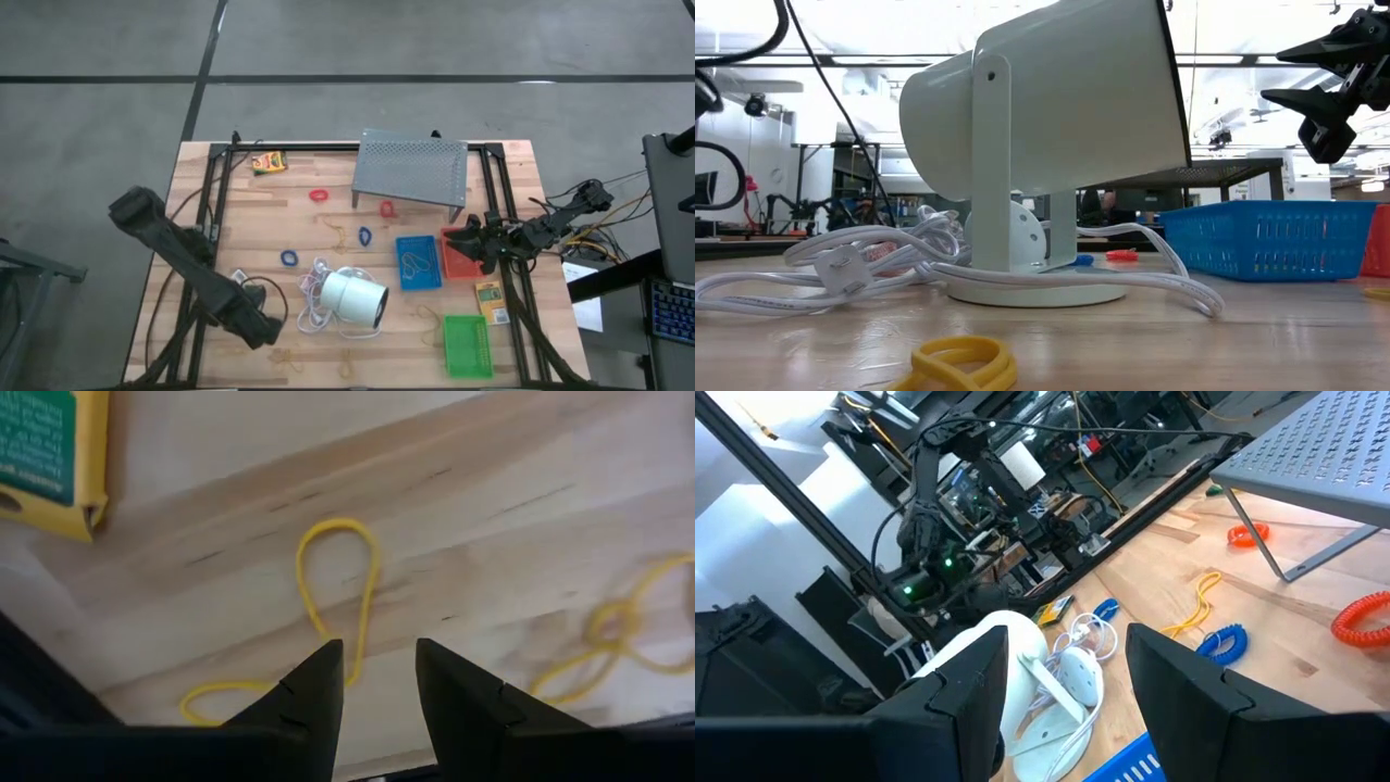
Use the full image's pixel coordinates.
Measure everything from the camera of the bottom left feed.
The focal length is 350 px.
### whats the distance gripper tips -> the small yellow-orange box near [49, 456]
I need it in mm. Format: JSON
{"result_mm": 109}

